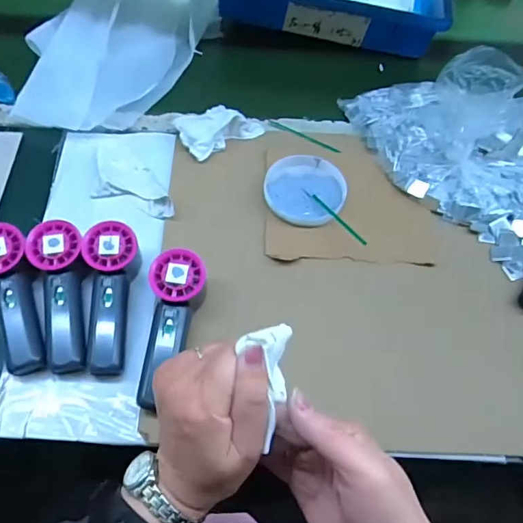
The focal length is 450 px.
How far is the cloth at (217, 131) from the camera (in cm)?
60.3
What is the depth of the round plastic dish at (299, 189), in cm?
56.1
